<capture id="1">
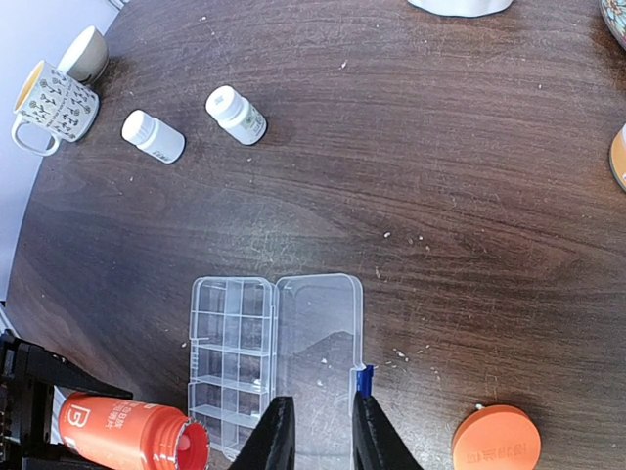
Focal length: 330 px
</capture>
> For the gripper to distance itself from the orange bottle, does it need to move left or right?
right
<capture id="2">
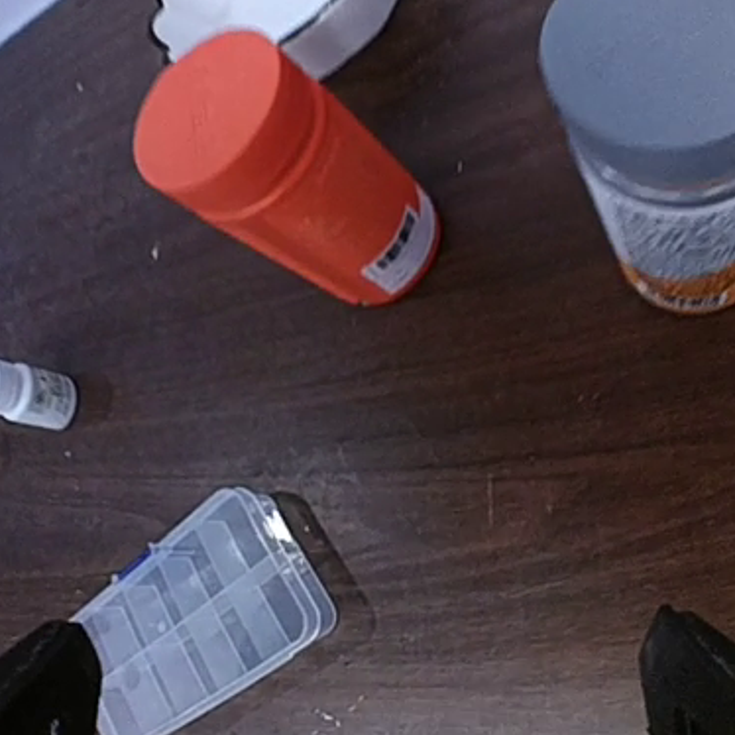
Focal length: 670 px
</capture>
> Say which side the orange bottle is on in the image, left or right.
left
